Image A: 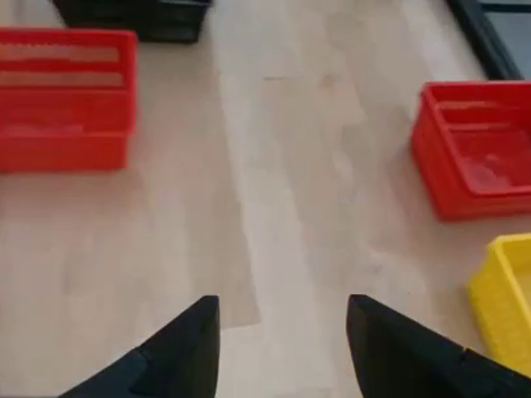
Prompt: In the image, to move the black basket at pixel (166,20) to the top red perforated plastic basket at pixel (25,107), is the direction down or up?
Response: down

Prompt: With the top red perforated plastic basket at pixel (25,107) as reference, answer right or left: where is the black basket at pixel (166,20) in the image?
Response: right

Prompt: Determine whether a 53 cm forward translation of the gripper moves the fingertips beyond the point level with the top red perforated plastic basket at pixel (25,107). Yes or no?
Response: yes

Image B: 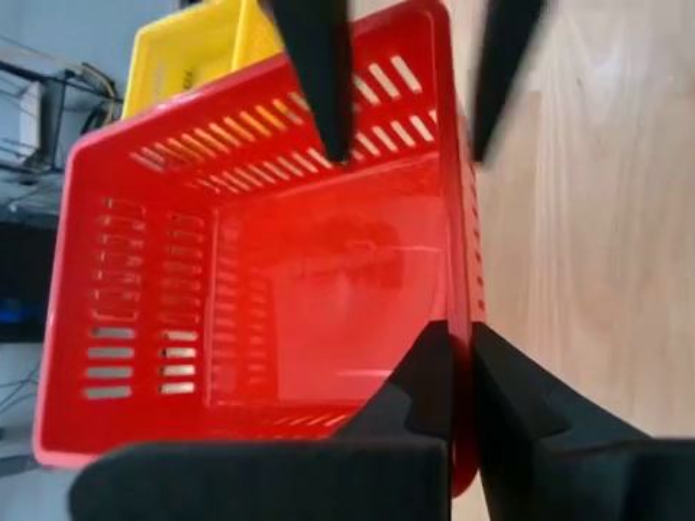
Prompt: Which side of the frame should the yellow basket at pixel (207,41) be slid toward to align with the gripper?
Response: right

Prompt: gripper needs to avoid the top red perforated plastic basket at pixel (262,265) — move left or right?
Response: right

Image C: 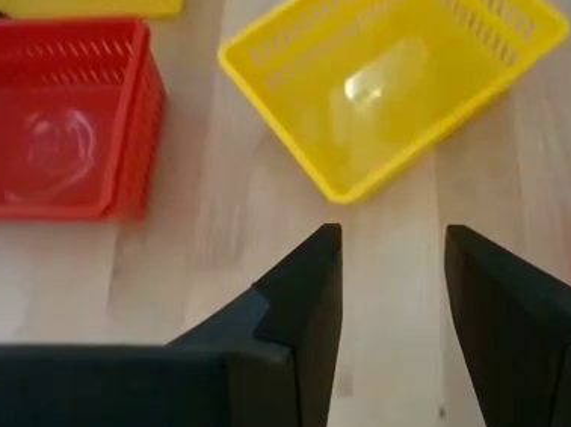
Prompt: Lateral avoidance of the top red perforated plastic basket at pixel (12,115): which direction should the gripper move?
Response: right

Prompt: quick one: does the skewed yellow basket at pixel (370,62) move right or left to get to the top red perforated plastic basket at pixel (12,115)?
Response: left

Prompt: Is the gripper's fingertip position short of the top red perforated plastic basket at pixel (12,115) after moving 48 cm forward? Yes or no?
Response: no

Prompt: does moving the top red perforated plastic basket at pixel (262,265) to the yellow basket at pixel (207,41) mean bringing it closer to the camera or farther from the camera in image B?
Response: farther

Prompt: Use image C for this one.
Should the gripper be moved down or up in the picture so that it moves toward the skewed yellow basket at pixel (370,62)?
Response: up

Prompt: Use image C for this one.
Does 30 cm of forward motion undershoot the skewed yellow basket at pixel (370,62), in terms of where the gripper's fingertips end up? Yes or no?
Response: no

